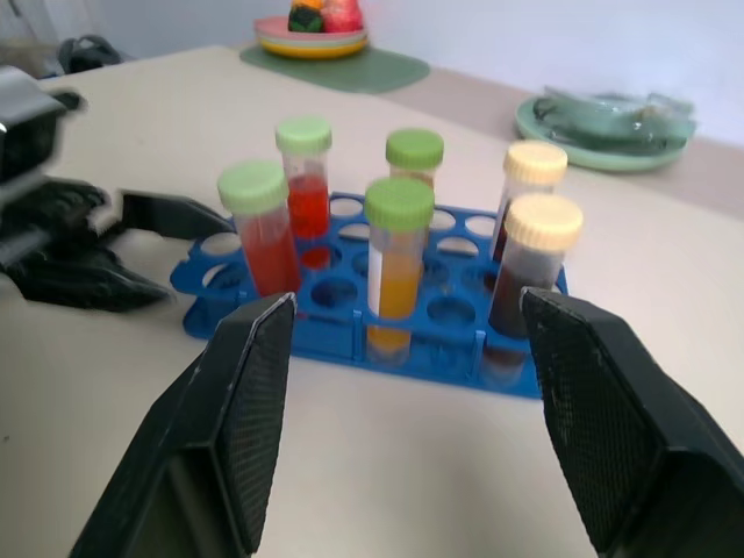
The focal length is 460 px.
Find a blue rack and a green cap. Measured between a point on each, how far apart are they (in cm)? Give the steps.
Blue rack: at (458, 349), depth ≈ 27.2 cm
Green cap: at (399, 204), depth ≈ 22.0 cm
Offset across the image ≈ 8.6 cm
Depth offset = 27.2 - 22.0 = 5.2 cm
Distance = √(offset across the image² + depth offset²) = √(8.6² + 5.2²) = 10.0 cm
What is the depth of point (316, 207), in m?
0.306
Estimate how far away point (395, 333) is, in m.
0.268
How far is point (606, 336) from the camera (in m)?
0.072
